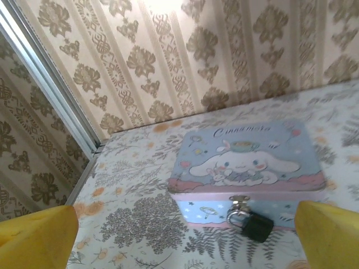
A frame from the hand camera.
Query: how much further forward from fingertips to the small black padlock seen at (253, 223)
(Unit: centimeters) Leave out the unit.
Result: 11.0
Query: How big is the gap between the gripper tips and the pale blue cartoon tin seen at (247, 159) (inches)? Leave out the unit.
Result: 7.7
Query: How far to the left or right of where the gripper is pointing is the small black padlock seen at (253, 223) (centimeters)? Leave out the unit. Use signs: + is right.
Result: 8.0
